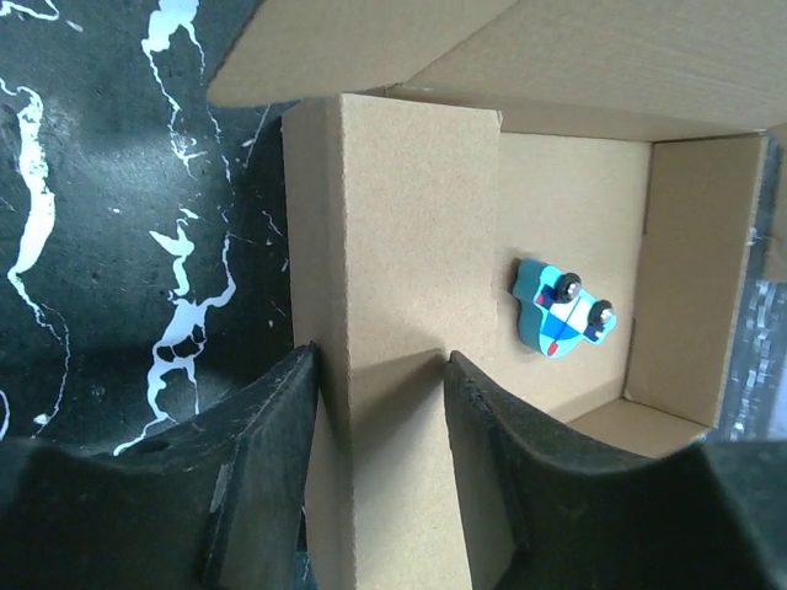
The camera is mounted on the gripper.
[request] What is the distance between the camera and the small blue toy car in centimetres? Number only.
[reply] 24.8
[request] Width of the small blue toy car please. Give it in centimetres. Number only.
[reply] 4.6
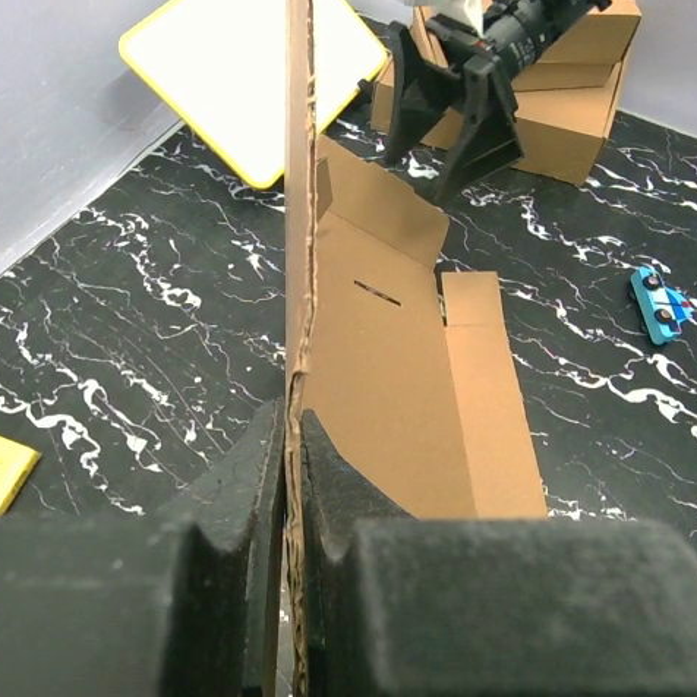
[request] What is the distance between the camera and the box at <413, 393> in centimetres? Number only.
[reply] 47.2
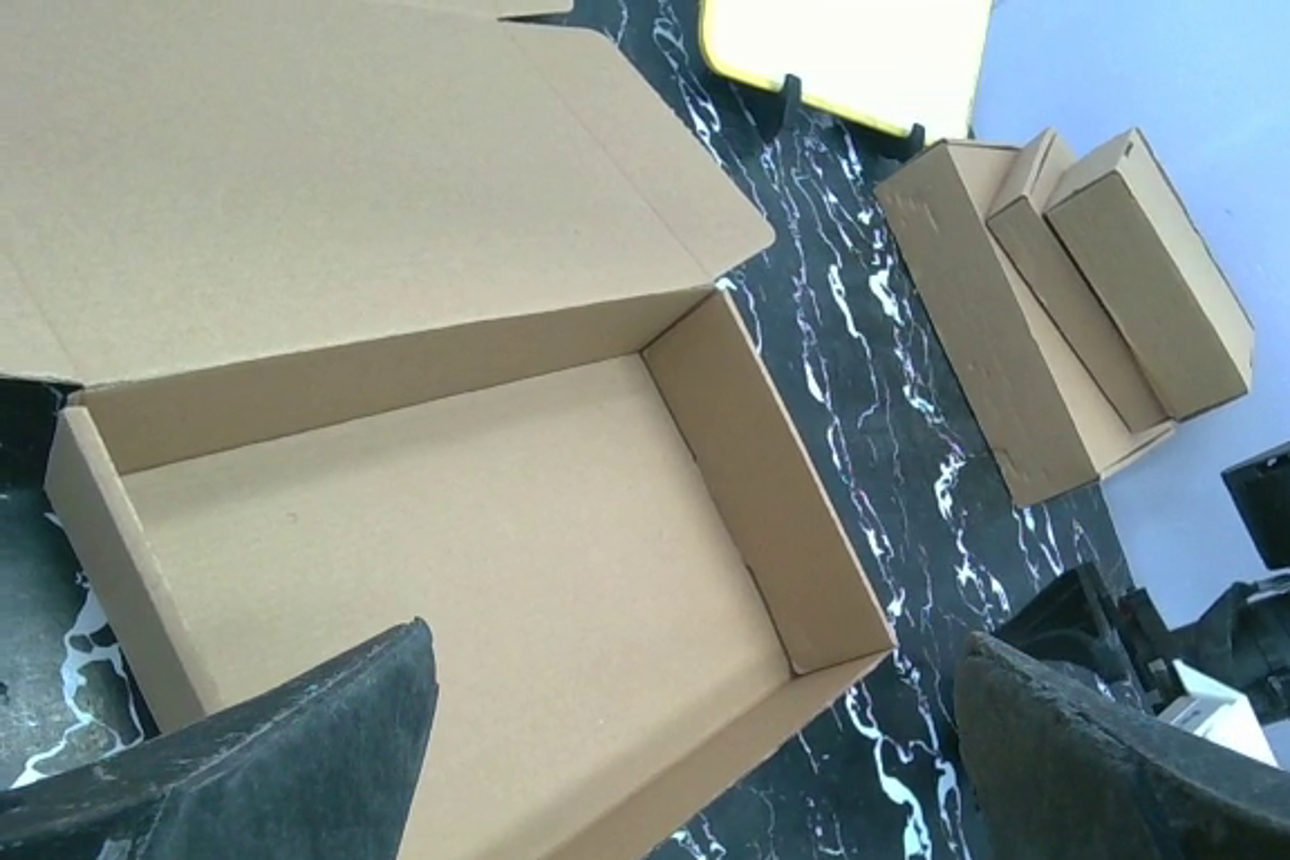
[request] What is the distance between the camera and the lid at <251, 178> in centimetres? Number only.
[reply] 28.2
